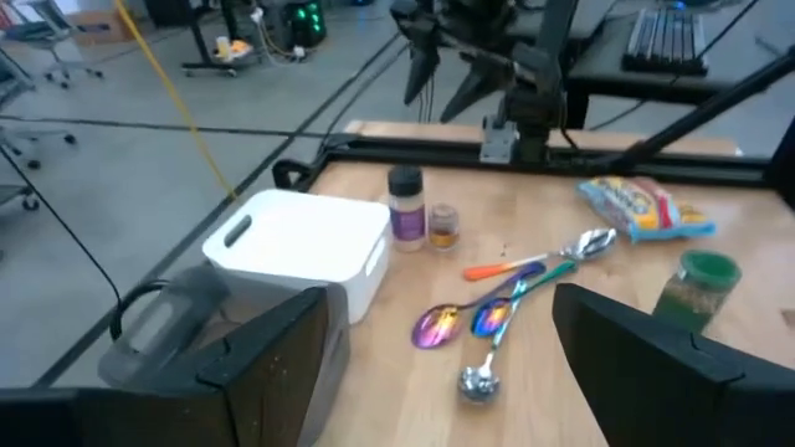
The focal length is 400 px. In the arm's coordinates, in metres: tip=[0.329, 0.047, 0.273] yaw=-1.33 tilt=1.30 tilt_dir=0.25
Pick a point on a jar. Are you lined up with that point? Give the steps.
Jar: pixel (697, 289)
Where the gripper would land if lowered straight down: below the image
Error right in the image ≈ 0.237 m
Error up in the image ≈ 0.171 m
Image right, in the arm's axes = (cos(yaw), sin(yaw)) = (cos(-1.33), sin(-1.33)) = (0.238, -0.971)
Image up, in the arm's axes = (-sin(yaw), cos(yaw)) = (0.971, 0.238)
Move = error right × image right + error up × image up = 0.237 × (0.238, -0.971) + 0.171 × (0.971, 0.238) = (0.222, -0.189) m
Target = tip + move = (0.329, 0.047) + (0.222, -0.189) = (0.551, -0.142) m
Distance to move = √(0.222² + (-0.189)²) = 0.292 m
Lined up (within 0.02 m)? 0.292 ≥ 0.02, so no
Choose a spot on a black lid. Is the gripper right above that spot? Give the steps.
Black lid: pixel (404, 178)
Where the gripper would land if lowered straight down: below the image
Error right in the image ≈ -0.016 m
Error up in the image ≈ 0.356 m
Image right, in the arm's axes = (cos(yaw), sin(yaw)) = (cos(-1.33), sin(-1.33)) = (0.238, -0.971)
Image up, in the arm's axes = (-sin(yaw), cos(yaw)) = (0.971, 0.238)
Move = error right × image right + error up × image up = -0.016 × (0.238, -0.971) + 0.356 × (0.971, 0.238) = (0.342, 0.100) m
Target = tip + move = (0.329, 0.047) + (0.342, 0.100) = (0.671, 0.147) m
Distance to move = √(0.342² + 0.100²) = 0.356 m
Lined up (within 0.02 m)? 0.356 ≥ 0.02, so no
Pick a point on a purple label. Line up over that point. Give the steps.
Purple label: pixel (406, 219)
Where the gripper would land if lowered straight down: below the image
Error right in the image ≈ -0.015 m
Error up in the image ≈ 0.347 m
Image right, in the arm's axes = (cos(yaw), sin(yaw)) = (cos(-1.33), sin(-1.33)) = (0.238, -0.971)
Image up, in the arm's axes = (-sin(yaw), cos(yaw)) = (0.971, 0.238)
Move = error right × image right + error up × image up = -0.015 × (0.238, -0.971) + 0.347 × (0.971, 0.238) = (0.333, 0.097) m
Target = tip + move = (0.329, 0.047) + (0.333, 0.097) = (0.662, 0.144) m
Distance to move = √(0.333² + 0.097²) = 0.347 m
Lined up before the move (within 0.02 m)? 0.347 ≥ 0.02, so no
